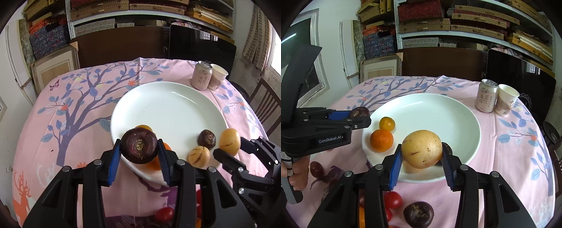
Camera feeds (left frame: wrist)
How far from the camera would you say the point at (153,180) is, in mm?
134 millimeters

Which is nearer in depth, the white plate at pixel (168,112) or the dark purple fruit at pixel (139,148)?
the dark purple fruit

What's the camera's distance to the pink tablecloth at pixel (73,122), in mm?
240 millimeters

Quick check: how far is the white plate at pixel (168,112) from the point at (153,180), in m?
0.165 meters

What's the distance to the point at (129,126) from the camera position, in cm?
22.4 centimeters

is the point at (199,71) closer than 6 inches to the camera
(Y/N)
N

